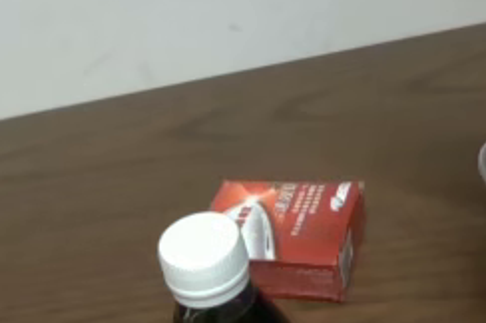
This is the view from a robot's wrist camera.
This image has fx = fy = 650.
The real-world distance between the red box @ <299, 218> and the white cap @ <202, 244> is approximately 134 mm.
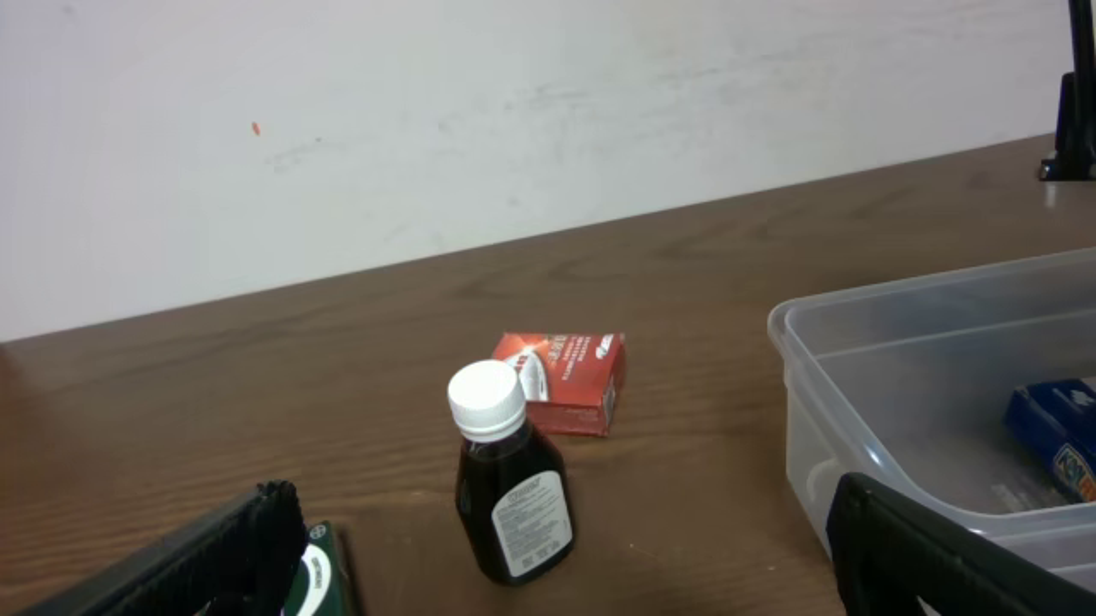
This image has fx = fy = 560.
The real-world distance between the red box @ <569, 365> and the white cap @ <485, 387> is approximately 133 mm.
